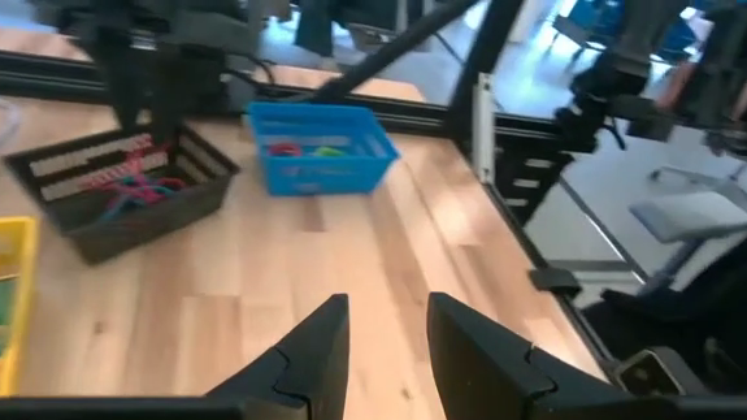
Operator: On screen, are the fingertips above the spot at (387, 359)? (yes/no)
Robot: Yes.
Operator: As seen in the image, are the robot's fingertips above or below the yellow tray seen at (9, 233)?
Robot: In the image, the robot's fingertips are below the yellow tray seen at (9, 233).
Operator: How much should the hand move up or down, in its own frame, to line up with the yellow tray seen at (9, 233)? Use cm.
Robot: Move the gripper 3.9cm down.
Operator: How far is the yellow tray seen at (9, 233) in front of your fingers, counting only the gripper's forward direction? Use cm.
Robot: Around 17.3cm forward.
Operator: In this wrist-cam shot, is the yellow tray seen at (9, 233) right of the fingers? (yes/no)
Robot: no
